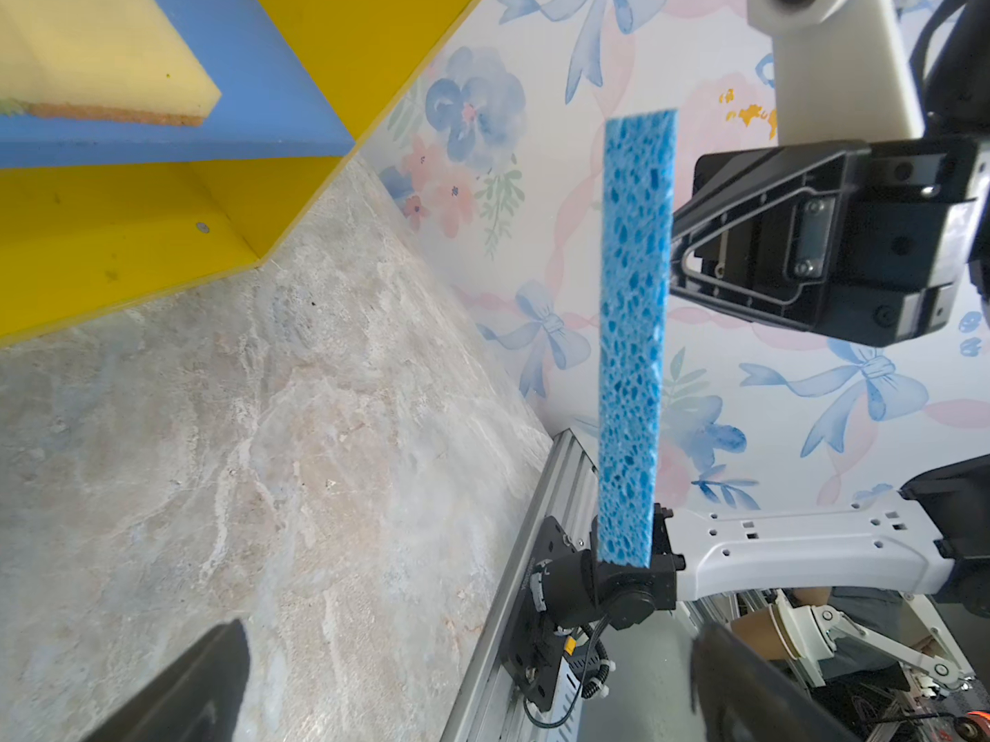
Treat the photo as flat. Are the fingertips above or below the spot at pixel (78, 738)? The fingertips appear above the spot at pixel (78, 738) in the photo.
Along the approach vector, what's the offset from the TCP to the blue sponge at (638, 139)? 5.6 cm from the fingertips.
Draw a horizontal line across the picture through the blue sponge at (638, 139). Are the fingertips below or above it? In the picture, the fingertips are below the blue sponge at (638, 139).
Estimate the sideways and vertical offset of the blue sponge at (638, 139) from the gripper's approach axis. Move 4.0 cm right and 8.7 cm up.
